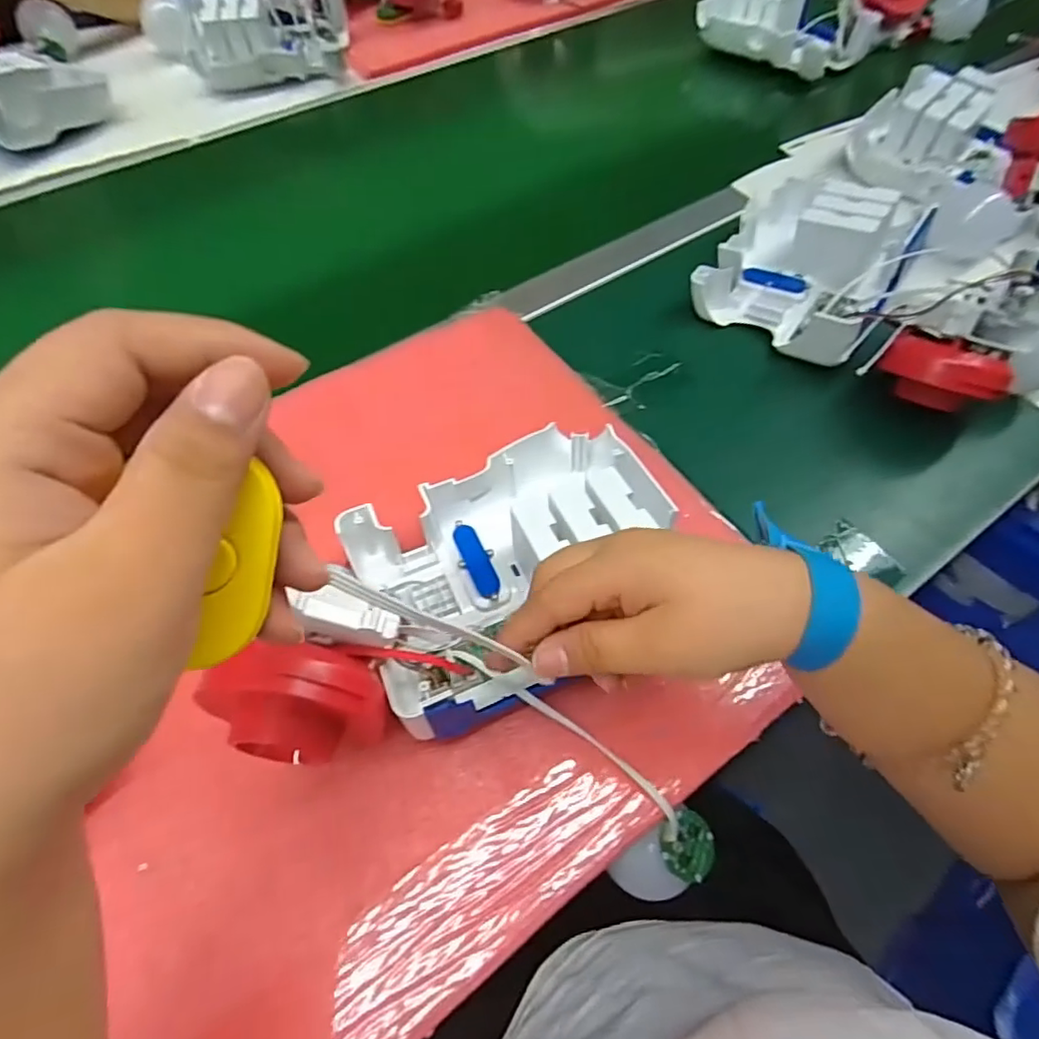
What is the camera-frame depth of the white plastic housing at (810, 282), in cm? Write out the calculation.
Edge pixels: (867, 185), (780, 353)
Real size parallel to the image plane ≈ 16.0 cm
Apparent size = √((867 − 780)² + (353 − 185)²) = 189 px
Focal length ≈ 600 px
Distance from the camera = focal length × real size / apparent size = 600 × 16.0 / 189 = 50.8 cm
